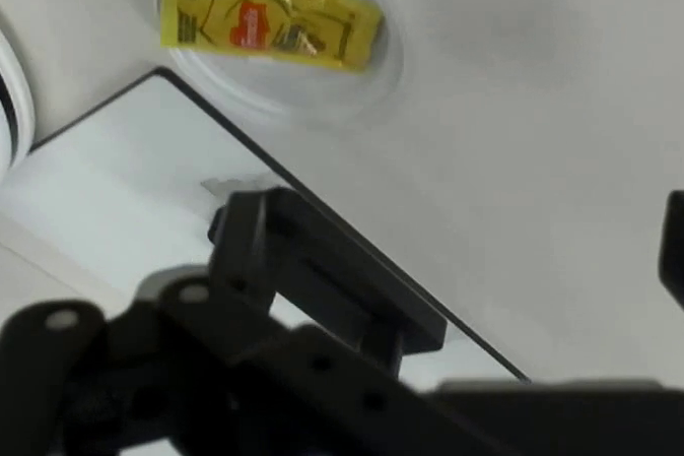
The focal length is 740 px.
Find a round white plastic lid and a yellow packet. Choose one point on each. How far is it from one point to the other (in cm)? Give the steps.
Round white plastic lid: at (279, 92), depth ≈ 30.6 cm
Yellow packet: at (302, 26), depth ≈ 22.3 cm
Offset in the image plane ≈ 2.1 cm
Depth offset = 30.6 - 22.3 = 8.3 cm
Straight-line distance = √(offset in the image plane² + depth offset²) = √(2.1² + 8.3²) = 8.6 cm
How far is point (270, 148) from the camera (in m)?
0.339
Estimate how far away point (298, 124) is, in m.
0.319
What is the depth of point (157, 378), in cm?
11.4
